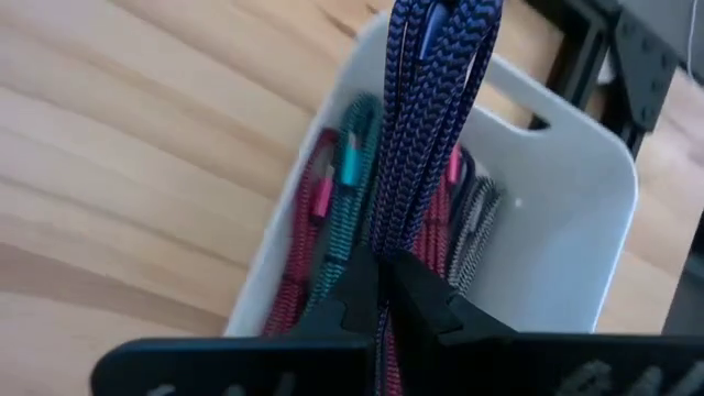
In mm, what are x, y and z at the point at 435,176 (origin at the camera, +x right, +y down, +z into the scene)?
(22, -6, 91)

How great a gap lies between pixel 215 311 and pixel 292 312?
5.2cm

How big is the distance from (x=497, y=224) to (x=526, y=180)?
0.031m

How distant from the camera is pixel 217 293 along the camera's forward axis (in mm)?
202

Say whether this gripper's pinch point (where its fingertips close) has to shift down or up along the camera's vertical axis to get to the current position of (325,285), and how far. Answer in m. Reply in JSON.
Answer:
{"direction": "down", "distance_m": 0.024}

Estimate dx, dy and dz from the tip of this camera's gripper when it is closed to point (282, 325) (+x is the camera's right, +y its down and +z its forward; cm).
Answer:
(-4.4, 4.4, 7.1)

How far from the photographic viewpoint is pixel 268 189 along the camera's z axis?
0.210 meters

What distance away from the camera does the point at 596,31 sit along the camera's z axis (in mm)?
236

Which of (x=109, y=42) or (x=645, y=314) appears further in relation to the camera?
(x=645, y=314)

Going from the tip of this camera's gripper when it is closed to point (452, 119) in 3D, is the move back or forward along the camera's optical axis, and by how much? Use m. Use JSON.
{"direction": "back", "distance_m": 0.025}

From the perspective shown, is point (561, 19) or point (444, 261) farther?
point (561, 19)

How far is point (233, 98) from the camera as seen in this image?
0.668ft

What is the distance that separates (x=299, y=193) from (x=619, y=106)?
236mm

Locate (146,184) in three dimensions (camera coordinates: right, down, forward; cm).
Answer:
(-10.8, -0.9, 19.0)

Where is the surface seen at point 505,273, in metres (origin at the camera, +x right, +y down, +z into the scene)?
(0.094, 0.044, 0.213)

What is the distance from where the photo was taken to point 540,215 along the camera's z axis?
206mm

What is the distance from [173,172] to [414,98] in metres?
0.158

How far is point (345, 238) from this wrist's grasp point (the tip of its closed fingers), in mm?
71

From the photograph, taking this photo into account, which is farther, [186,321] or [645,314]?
[645,314]

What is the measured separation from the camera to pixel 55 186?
0.177m

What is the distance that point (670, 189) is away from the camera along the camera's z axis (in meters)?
0.284

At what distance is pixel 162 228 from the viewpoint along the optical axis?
0.631 ft

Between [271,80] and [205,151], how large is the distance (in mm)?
56

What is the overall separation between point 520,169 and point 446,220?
0.179 ft

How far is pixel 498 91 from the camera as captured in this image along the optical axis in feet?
0.817
